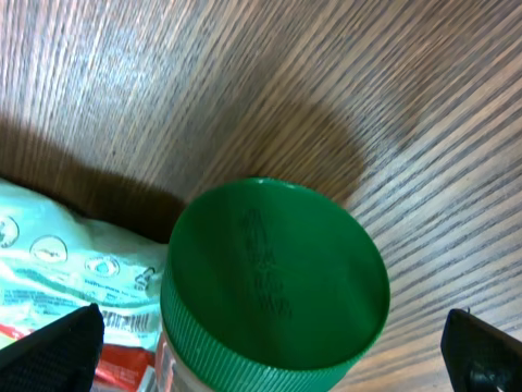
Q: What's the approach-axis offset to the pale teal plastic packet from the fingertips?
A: 3.7 centimeters.
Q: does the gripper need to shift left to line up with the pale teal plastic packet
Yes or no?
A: Yes.
